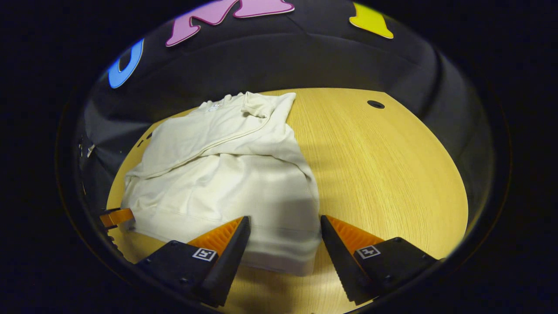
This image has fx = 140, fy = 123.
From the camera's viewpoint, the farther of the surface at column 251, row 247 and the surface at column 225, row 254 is the surface at column 251, row 247.
